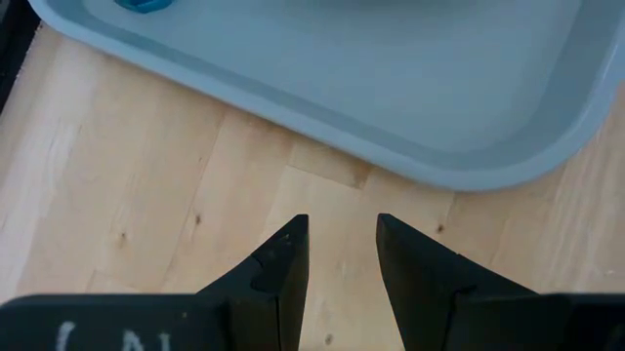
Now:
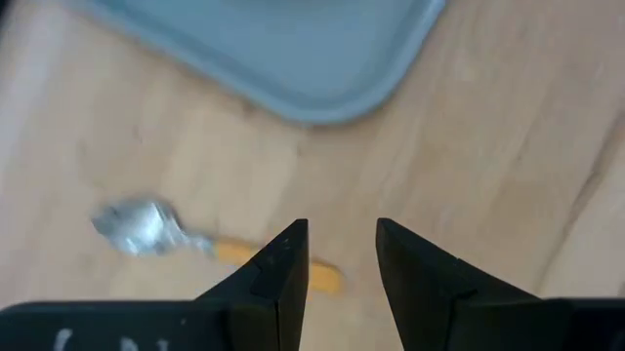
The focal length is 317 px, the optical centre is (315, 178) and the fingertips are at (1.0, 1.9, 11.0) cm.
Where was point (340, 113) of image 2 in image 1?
[492, 179]
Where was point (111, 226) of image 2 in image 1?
out of view
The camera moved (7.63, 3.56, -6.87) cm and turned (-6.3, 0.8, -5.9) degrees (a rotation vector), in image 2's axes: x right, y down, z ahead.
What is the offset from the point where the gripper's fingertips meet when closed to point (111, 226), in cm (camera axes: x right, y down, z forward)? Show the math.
Match in image 1: out of view, so can't triangulate
Depth ≈ 26.3 cm
Right of the camera ≈ -17.1 cm
Down from the camera ≈ 4.1 cm
Offset = (right, down, depth) - fingertips = (-17.1, 4.1, 26.3) - (1.0, 1.9, 11.0) = (-18.1, 2.2, 15.3) cm
Between the fingers? no
